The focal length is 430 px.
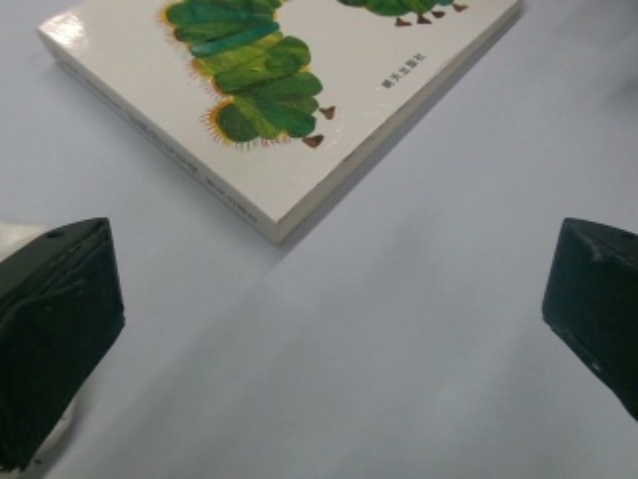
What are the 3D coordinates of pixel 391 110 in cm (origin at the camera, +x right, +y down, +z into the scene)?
(2.7, -4.7, 16.0)

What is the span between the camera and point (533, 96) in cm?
18.6

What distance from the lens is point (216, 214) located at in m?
0.149

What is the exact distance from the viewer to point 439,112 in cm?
17.8

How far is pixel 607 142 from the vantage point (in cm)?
17.7

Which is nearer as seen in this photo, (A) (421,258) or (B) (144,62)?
(A) (421,258)

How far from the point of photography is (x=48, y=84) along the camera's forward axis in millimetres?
171

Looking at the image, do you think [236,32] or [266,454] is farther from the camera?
[236,32]

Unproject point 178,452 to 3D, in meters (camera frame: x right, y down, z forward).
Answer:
(-0.038, 0.058, 0.116)

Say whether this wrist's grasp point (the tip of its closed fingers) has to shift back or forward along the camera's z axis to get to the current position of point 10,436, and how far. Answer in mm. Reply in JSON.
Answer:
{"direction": "back", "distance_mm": 57}

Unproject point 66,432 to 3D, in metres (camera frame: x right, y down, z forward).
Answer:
(-0.069, 0.053, 0.116)

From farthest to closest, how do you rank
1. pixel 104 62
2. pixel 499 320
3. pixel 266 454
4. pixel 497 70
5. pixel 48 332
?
pixel 497 70, pixel 104 62, pixel 499 320, pixel 266 454, pixel 48 332

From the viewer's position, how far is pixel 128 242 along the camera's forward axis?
14.2cm

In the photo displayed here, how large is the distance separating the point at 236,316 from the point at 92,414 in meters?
0.048

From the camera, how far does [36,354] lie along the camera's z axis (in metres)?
0.061

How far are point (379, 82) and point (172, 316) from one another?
0.379 feet

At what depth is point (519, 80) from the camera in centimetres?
19.0

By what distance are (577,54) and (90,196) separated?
21.6cm

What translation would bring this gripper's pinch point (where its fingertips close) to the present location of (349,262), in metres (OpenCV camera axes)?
(0.004, 0.001, 0.032)

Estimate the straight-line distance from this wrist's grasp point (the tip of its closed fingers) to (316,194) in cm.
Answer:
4.1

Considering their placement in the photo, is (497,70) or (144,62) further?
(497,70)

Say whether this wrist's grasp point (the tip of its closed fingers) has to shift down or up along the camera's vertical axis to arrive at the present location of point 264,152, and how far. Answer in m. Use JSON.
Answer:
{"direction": "up", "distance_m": 0.037}

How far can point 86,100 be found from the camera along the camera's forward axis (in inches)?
6.62

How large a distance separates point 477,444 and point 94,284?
0.109 m

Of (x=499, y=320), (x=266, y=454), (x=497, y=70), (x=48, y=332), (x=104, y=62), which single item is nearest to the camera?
(x=48, y=332)

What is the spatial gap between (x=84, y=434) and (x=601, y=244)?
0.428ft

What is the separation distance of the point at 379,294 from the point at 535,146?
9.2 centimetres
